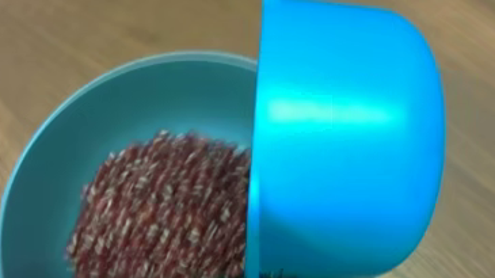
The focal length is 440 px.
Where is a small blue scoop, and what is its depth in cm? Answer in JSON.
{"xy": [350, 118], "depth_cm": 9.7}
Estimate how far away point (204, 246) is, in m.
0.230
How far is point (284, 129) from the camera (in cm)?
9.5
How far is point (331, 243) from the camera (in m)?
0.103
